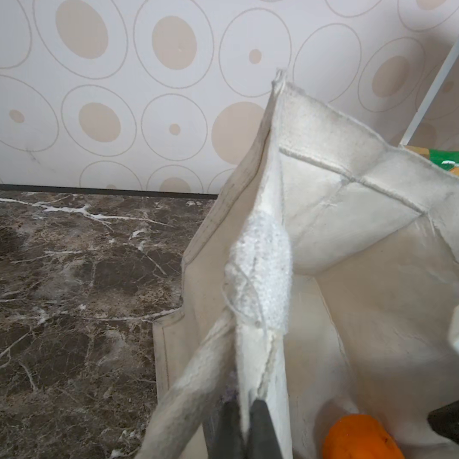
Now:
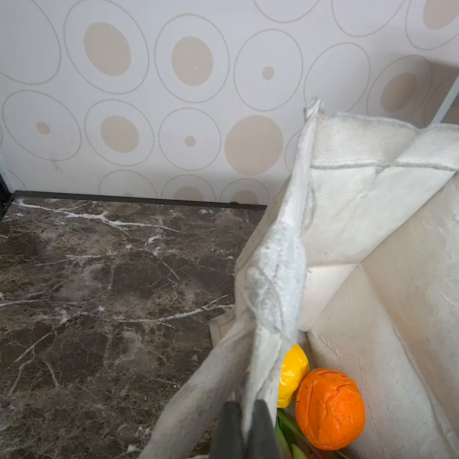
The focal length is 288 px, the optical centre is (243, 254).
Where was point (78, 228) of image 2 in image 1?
[57, 222]
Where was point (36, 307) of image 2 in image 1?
[12, 307]
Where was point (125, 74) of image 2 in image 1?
[102, 57]
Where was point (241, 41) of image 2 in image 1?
[225, 21]
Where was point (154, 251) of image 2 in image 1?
[139, 246]
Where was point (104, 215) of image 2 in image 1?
[85, 209]
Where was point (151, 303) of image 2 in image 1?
[136, 300]
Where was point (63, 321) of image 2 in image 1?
[41, 321]
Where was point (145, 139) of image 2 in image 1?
[127, 128]
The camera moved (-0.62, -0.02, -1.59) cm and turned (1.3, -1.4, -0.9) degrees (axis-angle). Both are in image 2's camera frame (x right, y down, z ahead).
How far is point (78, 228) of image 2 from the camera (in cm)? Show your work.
In image 1: (57, 222)
Lens distortion: small
Corrected for the turn = (57, 222) rotated by (-1.3, 1.4, 0.9) degrees = (68, 226)
Shift in x = 68 - 78 = -10 px
Pixels from centre = 68 - 243 = -175 px
Depth = (focal length × move right - pixels from centre × move ahead) / shift = (288 × (-0.62) - (-175) × (-1.59)) / (-10) = (-178.56 - 278.25) / (-10) = -456.81 / (-10) = 45.7 cm
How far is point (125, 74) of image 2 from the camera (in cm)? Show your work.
In image 1: (102, 57)
Lens distortion: small, but non-square pixels can throw off triangulation
Depth ≈ 40.8 cm
